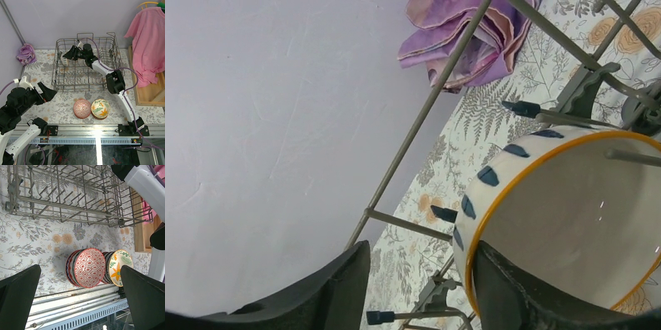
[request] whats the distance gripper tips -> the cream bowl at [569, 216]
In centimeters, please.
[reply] About 8.6 centimeters
